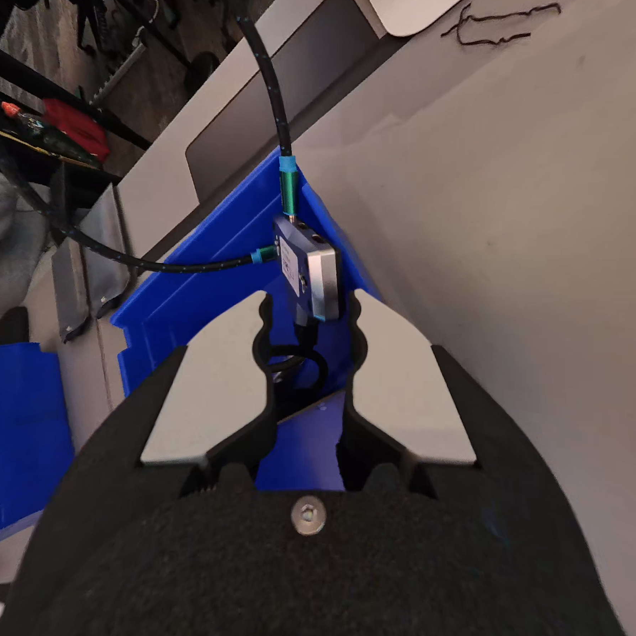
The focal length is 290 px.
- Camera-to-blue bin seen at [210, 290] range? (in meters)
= 0.268
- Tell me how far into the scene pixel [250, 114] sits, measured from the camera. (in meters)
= 0.334
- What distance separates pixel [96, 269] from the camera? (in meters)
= 0.448
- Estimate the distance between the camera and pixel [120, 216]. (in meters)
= 0.454
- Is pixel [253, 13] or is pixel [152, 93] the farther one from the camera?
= pixel [152, 93]
